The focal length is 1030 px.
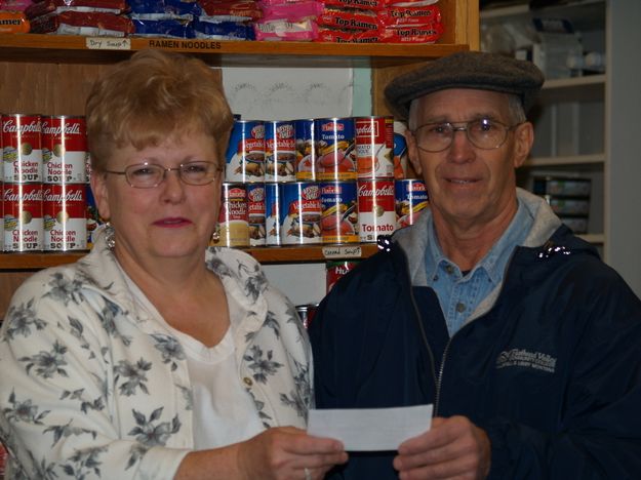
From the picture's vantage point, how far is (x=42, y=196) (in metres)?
2.81

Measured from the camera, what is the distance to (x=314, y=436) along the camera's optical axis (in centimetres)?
190

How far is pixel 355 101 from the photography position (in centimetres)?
345

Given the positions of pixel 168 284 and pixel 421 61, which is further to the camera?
pixel 421 61

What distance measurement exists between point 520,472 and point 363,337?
1.80ft

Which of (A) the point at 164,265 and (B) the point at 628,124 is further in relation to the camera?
(B) the point at 628,124

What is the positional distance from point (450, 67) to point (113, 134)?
789 millimetres

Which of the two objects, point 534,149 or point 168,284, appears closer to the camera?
point 168,284

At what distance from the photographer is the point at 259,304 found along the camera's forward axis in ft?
7.67

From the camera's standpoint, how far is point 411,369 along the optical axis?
236 centimetres

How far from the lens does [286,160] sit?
2990mm

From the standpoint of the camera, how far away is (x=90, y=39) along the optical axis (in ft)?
8.89

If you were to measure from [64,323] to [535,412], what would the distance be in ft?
3.30

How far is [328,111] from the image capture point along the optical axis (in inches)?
136

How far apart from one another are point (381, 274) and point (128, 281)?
639 millimetres

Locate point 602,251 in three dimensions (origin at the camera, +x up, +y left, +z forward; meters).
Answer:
(-0.06, -1.52, 5.55)

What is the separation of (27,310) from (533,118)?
194 inches

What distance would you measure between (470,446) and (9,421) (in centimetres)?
88

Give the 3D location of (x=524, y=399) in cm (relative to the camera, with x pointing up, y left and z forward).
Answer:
(-34, -44, 222)

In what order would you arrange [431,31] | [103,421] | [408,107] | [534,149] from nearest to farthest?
[103,421] → [408,107] → [431,31] → [534,149]

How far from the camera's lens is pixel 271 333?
2.34m

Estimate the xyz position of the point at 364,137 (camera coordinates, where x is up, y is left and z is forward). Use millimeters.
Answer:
(295, -127, 2986)

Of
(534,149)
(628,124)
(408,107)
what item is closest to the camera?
(408,107)
